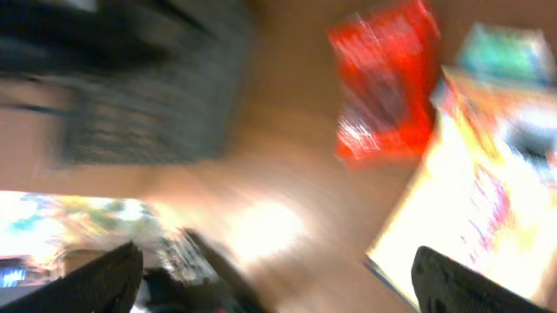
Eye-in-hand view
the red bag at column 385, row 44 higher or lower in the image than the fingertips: higher
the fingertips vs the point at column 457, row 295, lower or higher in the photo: higher
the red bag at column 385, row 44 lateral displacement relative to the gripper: 12 cm to the right
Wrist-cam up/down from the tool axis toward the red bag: up
